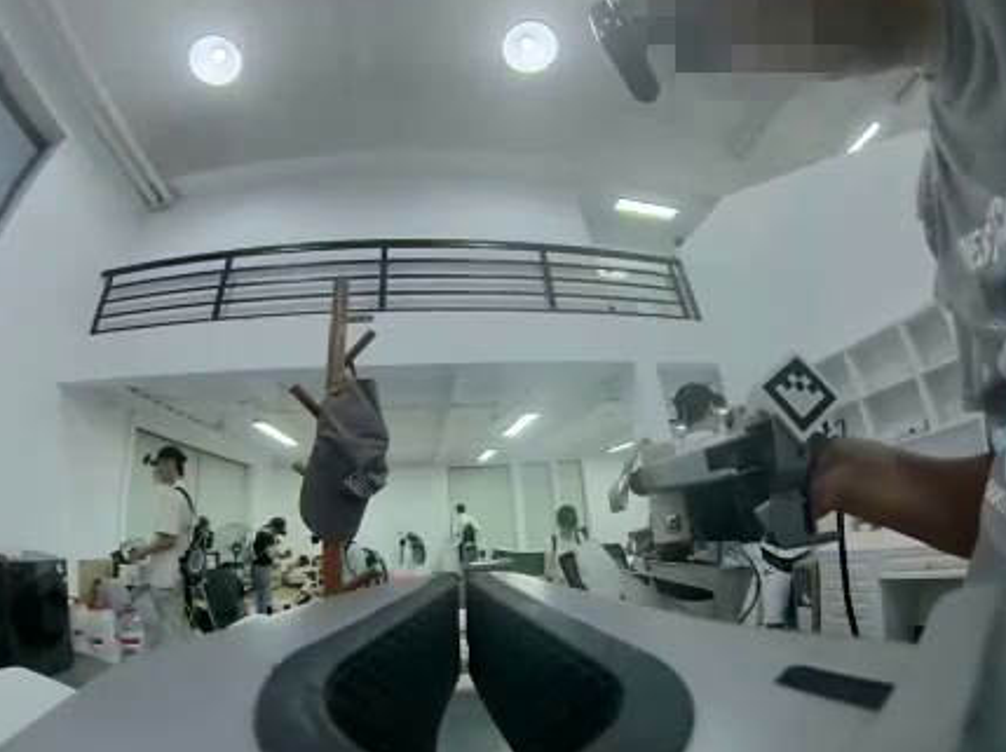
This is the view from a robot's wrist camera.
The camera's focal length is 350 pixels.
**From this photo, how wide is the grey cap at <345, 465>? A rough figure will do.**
I'd put it at 0.11m.

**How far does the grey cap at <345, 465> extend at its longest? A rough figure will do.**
around 0.26m

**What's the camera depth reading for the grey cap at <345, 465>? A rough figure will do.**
0.50m.

